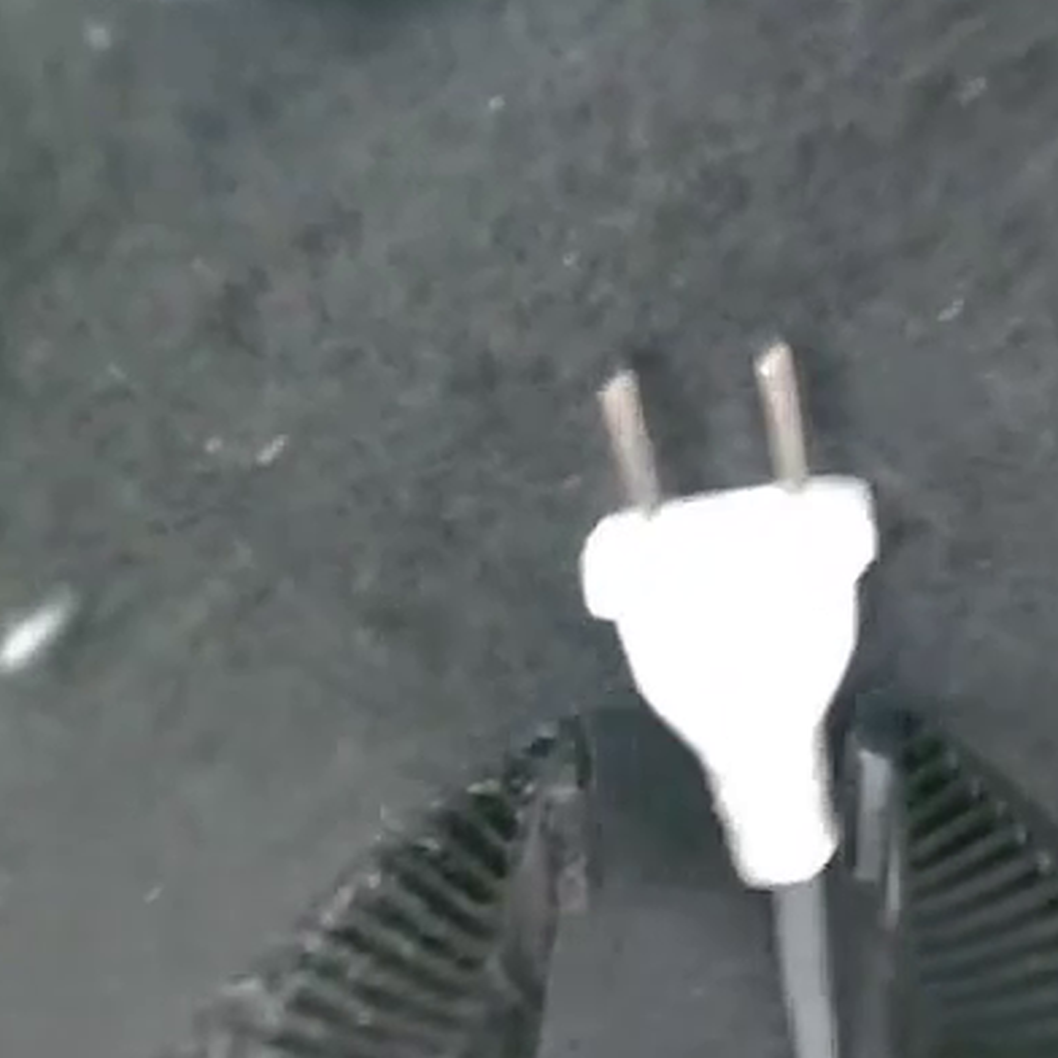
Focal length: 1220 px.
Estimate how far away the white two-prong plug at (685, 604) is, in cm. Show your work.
Real size ≈ 2.5 cm
Opposite edges: (583, 591), (856, 626)
Size in the image = sqrt((856 - 583)^2 + (626 - 591)^2) = 275 px
Distance from the camera = focal length * real size / size in the image = 1220 * 2.5 / 275 = 11.1 cm
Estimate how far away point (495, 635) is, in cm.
11.6
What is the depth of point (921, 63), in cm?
9.4
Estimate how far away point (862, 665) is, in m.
0.12
